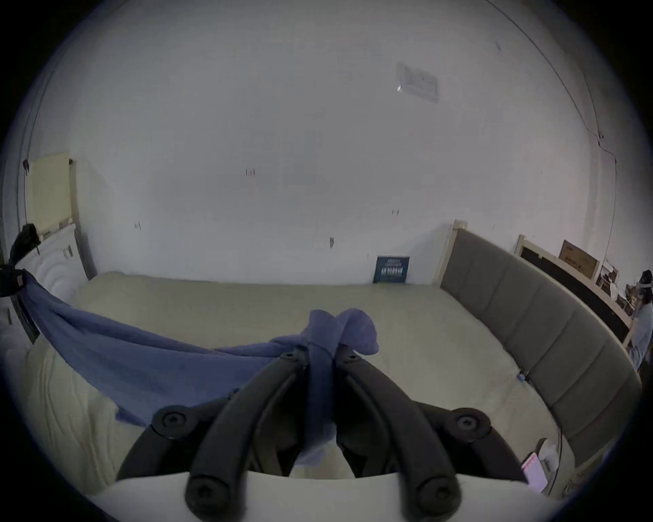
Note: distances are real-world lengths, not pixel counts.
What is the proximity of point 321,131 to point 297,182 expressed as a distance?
0.22 metres

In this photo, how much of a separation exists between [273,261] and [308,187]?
0.35m

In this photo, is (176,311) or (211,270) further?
(211,270)

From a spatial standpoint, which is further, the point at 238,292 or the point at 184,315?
the point at 238,292

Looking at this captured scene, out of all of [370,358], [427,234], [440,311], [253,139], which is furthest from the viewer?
[427,234]

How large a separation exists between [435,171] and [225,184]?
904 millimetres

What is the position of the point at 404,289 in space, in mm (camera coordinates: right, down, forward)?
(353, 125, 826)

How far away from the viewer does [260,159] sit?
0.64m

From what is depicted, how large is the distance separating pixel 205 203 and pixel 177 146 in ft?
0.96

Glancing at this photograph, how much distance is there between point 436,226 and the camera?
847mm

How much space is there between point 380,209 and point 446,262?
42.5cm

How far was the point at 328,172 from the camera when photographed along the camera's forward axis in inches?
27.38

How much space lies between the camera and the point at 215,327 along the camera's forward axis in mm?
527

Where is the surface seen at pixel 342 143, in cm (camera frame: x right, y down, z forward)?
(6.1, -45.1, 65.1)

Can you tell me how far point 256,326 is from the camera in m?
0.56

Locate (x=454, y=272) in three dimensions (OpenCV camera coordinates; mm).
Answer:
(585, 51, 764)

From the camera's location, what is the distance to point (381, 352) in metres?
0.49

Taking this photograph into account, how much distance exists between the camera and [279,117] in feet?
1.89

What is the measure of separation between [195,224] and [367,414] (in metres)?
0.89

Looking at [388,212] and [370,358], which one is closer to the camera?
[370,358]

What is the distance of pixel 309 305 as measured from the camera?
0.69 m

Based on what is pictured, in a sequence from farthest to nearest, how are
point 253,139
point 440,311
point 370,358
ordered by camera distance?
1. point 440,311
2. point 253,139
3. point 370,358

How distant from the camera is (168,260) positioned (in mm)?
740
